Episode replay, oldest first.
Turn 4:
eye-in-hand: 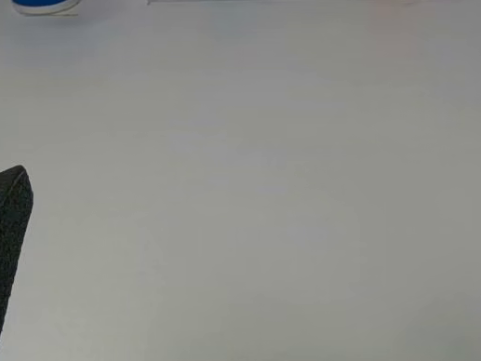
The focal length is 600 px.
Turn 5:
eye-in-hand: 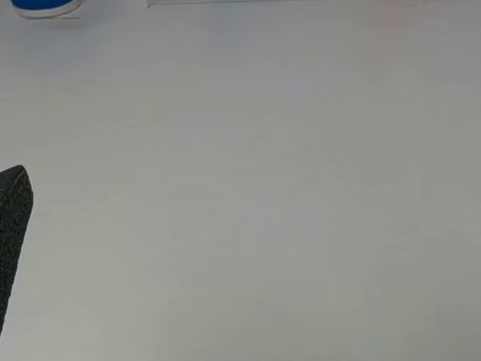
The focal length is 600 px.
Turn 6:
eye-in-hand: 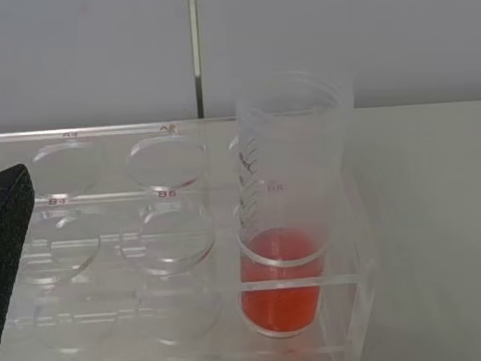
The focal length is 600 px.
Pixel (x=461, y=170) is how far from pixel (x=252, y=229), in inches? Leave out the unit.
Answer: 7.9
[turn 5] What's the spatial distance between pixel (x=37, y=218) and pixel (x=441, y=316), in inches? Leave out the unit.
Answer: 8.2
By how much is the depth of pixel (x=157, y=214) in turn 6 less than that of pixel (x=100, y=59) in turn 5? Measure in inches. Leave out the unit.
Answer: 6.4
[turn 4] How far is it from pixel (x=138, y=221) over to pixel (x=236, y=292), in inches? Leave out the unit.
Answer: 2.8
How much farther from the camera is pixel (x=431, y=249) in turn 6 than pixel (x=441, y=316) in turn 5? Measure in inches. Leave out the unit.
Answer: 1.6
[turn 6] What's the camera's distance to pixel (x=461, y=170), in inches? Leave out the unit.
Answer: 13.6
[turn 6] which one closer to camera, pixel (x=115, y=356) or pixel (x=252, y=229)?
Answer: pixel (x=252, y=229)
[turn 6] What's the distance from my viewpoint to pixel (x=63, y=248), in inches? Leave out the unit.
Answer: 11.1
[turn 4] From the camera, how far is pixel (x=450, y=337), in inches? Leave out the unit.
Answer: 9.9
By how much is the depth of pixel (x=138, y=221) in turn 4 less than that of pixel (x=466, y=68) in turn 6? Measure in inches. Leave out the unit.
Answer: 2.6
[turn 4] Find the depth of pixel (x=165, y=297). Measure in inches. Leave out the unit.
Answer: 10.7
